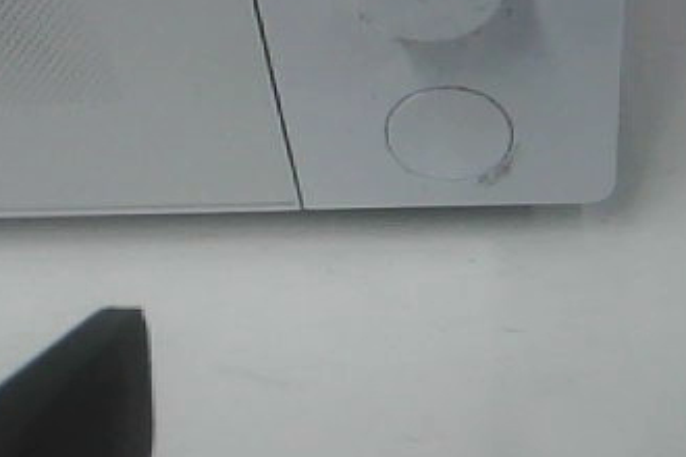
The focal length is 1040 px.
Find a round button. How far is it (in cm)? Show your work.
Position in the image: (452, 133)
Endpoints: (385, 136), (512, 136)
Span in pixels = 512 - 385 = 127 px
Physical span ~ 3.5 cm
Distance from the camera = focal length * physical span / span in pixels = 1040 * 3.5 / 127 = 28.7 cm
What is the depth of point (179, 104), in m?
0.286
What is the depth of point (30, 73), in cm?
28.2
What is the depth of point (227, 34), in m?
0.270
